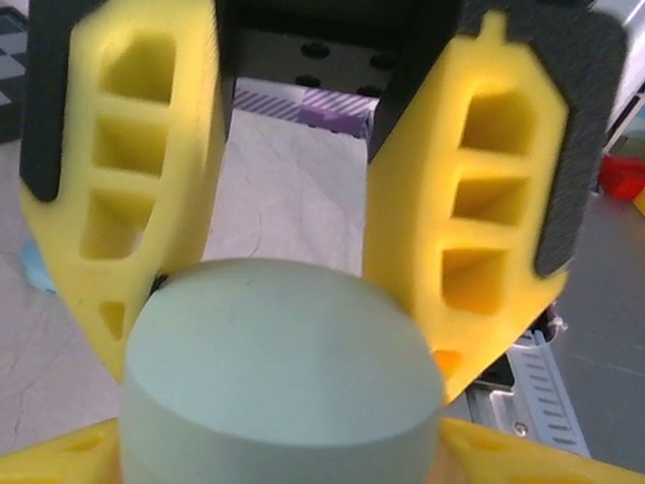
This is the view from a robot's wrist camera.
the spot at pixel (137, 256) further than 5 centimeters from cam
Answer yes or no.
Yes.
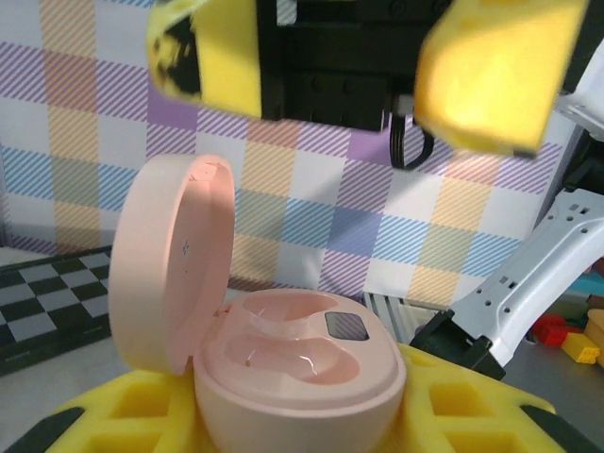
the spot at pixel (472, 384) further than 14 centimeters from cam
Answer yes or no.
No.
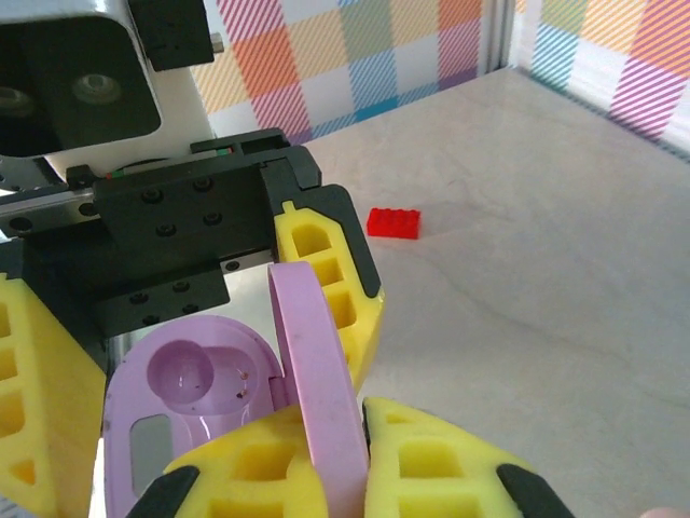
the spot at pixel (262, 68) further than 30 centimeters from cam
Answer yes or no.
Yes.
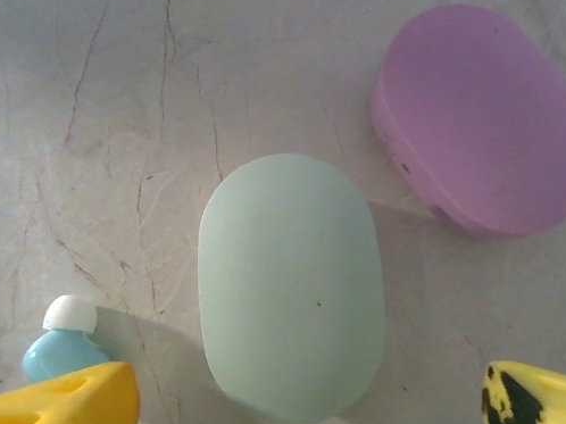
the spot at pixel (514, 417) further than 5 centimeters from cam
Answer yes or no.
Yes.
